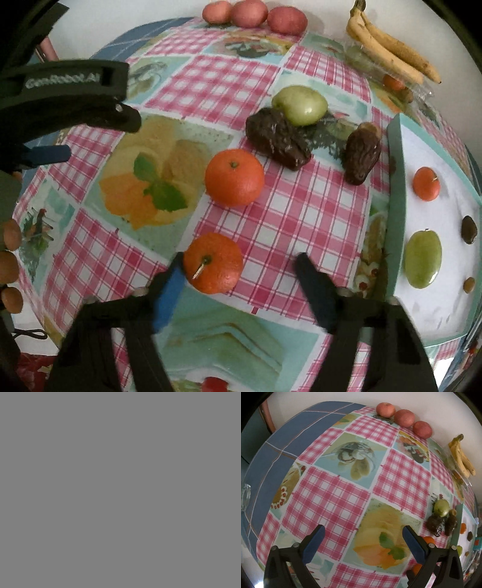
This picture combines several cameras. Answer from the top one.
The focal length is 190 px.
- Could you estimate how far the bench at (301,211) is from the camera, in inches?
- 5.2 inches
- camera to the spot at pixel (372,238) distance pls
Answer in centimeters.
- 12.4 centimeters
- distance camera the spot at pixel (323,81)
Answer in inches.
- 6.8 inches
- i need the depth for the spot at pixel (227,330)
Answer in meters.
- 0.106 meters
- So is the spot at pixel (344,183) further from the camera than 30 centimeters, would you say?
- No
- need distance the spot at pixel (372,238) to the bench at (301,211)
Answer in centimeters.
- 7.0 centimeters
